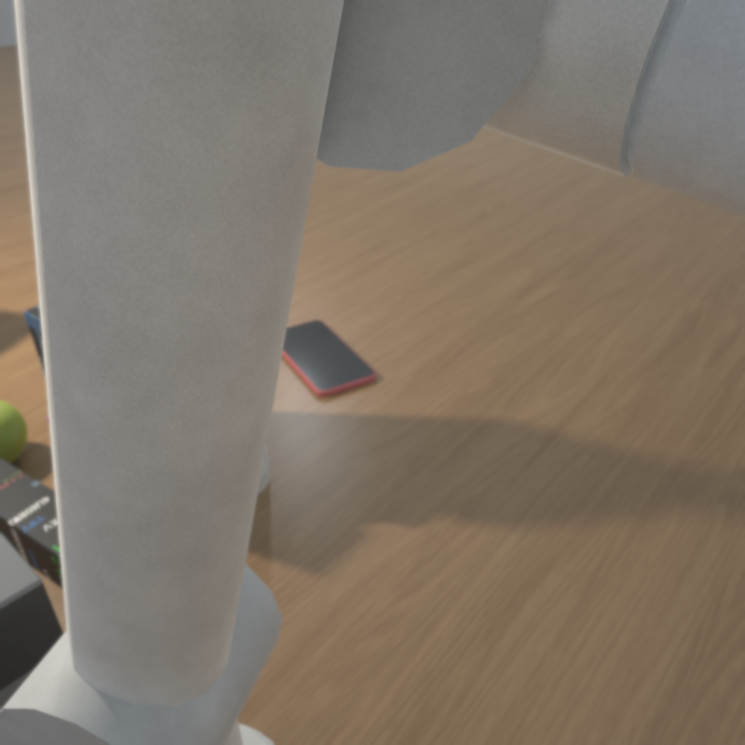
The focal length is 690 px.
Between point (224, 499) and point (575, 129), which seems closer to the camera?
point (575, 129)

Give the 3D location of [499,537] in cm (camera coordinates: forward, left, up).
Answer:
(55.7, -10.2, -13.3)

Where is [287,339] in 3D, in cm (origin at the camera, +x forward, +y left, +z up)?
(81.5, 9.9, 3.9)

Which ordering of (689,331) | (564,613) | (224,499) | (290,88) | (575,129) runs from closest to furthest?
(290,88) → (575,129) → (224,499) → (564,613) → (689,331)

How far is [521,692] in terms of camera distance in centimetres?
44.5

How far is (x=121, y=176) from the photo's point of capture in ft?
0.417

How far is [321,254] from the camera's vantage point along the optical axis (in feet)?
3.428

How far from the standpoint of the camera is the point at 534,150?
149.7 centimetres

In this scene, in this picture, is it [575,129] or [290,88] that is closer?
[290,88]

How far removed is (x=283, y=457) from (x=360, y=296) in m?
0.336

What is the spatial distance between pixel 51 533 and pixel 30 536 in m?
0.015

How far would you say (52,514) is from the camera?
1.726 feet

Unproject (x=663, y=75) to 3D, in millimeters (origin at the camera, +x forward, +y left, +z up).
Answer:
(130, -55, 56)

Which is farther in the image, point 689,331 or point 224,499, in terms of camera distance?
point 689,331

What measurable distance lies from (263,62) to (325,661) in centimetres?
42.5

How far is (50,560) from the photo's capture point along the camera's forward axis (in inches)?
19.92

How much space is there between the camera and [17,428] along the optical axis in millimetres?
625

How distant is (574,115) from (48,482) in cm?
60.2

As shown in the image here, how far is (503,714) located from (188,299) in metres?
0.387

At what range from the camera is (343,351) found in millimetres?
790

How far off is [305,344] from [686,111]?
0.687 metres

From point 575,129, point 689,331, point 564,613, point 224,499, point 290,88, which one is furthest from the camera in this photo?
point 689,331

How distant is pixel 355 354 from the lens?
78.2cm
